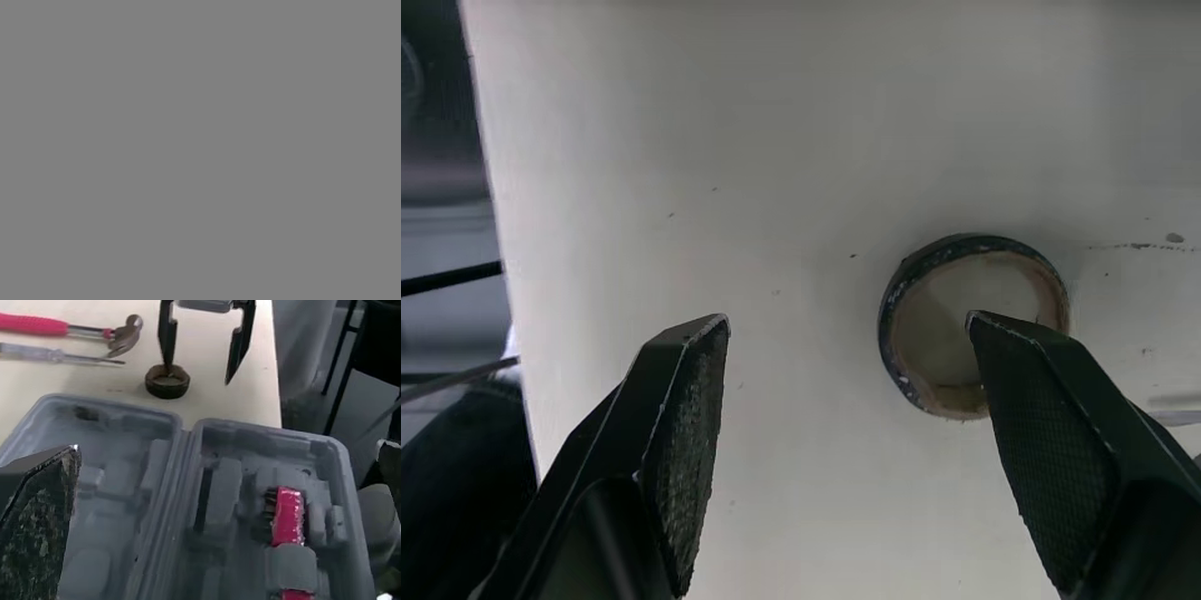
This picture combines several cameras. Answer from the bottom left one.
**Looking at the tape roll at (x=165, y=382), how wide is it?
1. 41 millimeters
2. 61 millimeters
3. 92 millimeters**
1

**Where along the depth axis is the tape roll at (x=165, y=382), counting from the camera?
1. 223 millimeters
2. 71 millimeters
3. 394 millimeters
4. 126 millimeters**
3

